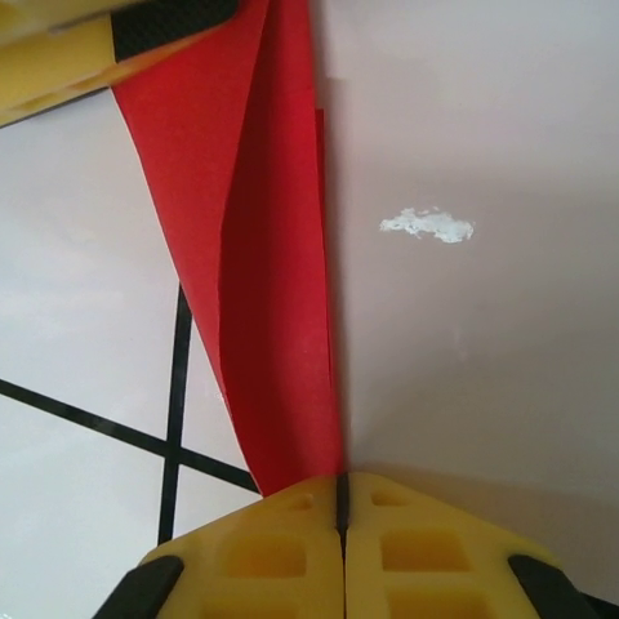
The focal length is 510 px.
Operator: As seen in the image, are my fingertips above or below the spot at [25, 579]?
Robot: above
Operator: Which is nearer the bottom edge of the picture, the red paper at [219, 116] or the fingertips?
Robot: the fingertips
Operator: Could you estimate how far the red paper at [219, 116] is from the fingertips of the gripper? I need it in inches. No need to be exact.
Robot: 3 inches
